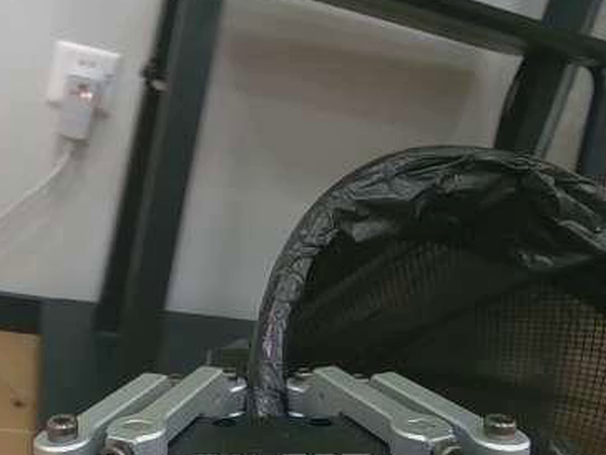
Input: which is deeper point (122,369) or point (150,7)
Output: Point (150,7) is more distant.
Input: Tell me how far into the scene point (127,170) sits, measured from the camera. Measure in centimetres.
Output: Its depth is about 78.5 centimetres.
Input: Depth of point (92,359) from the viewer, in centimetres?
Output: That's 77.8 centimetres.
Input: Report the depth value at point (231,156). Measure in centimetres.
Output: I'd estimate 95.9 centimetres.
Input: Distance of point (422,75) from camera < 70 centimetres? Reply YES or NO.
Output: NO
